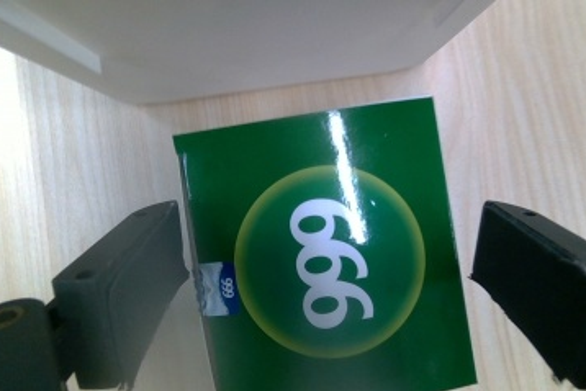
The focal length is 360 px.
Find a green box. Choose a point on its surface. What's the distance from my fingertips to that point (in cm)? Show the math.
Where the fingertips would meet: at (325, 216), depth ≈ 11.2 cm
Green box: at (316, 192), depth ≈ 10.2 cm
Ahead = object depth - fingertip depth = 10.2 - 11.2 = -1.0 cm
Right of the fingertips ≈ -0.3 cm
Down from the fingertips ≈ -0.8 cm
Total distance = √(ahead² + right² + down²) = √((-1.0)² + (-0.3)² + (-0.8)²) = 1.3 cm
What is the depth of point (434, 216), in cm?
10.3
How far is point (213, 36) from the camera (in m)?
0.11
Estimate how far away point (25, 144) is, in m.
0.17
